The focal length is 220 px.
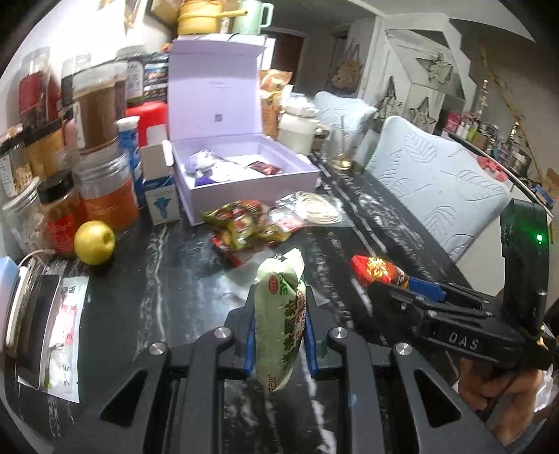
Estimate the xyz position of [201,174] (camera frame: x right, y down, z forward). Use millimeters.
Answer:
(-144, -116, 371)

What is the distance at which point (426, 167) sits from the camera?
18.37 inches

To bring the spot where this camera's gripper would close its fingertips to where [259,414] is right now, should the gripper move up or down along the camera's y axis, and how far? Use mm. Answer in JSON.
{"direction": "down", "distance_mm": 110}

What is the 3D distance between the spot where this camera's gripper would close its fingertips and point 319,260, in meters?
0.155

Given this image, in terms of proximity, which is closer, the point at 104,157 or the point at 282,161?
the point at 104,157

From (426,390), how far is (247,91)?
0.564 metres

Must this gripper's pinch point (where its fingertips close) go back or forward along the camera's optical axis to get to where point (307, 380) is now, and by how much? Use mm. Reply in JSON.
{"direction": "forward", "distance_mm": 27}

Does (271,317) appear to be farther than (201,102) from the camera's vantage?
No

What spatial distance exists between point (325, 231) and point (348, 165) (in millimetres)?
306

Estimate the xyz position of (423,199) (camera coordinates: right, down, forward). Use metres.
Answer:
(0.381, -0.097, 0.465)

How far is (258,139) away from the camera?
0.483 m

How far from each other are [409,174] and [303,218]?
40.8 cm

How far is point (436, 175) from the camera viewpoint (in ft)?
1.440

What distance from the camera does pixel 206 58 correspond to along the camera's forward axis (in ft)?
1.126

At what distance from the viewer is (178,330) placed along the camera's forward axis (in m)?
0.174

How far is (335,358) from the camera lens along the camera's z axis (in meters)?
0.068

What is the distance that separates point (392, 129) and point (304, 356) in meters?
0.649

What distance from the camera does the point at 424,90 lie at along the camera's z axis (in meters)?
1.613

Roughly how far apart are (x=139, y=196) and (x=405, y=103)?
2.619m

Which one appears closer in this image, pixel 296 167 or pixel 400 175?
pixel 296 167

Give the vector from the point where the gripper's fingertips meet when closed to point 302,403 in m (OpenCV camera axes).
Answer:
(0.021, 0.107, 0.011)

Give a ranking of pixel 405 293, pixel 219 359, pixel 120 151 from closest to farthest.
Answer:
pixel 219 359, pixel 405 293, pixel 120 151

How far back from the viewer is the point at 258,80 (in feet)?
1.407

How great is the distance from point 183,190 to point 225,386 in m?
0.272

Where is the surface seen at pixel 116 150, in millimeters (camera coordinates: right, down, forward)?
(-206, -109, 199)

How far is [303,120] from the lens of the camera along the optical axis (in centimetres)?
46.0

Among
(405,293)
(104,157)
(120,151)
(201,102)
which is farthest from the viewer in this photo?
(201,102)
